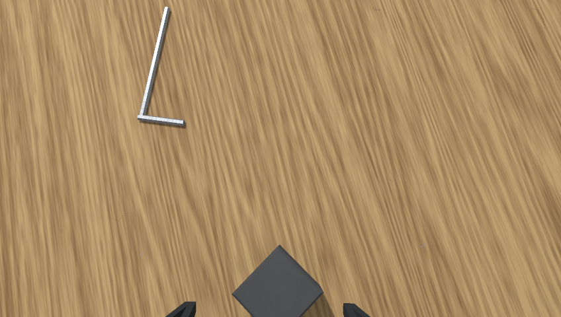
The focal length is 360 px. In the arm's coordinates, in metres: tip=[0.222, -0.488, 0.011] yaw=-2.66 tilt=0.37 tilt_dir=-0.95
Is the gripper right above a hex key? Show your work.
Hex key: pixel (151, 78)
Where the gripper would land: (270, 305)
Offset right in the image ~ -0.068 m
Offset up in the image ~ 0.111 m
Image right, in the arm's axes = (cos(yaw), sin(yaw)) = (cos(-2.66), sin(-2.66)) = (-0.886, -0.463)
Image up, in the arm's axes = (-sin(yaw), cos(yaw)) = (0.463, -0.886)
Move = offset right * image right + offset up * image up = -0.068 * (-0.886, -0.463) + 0.111 * (0.463, -0.886) = (0.112, -0.067) m
Target = tip + move = (0.222, -0.488) + (0.112, -0.067) = (0.334, -0.555) m
Length of the move = sqrt(0.112**2 + (-0.067)**2) = 0.131 m
Lined up (within 0.02 m)? 0.131 >= 0.02, so no
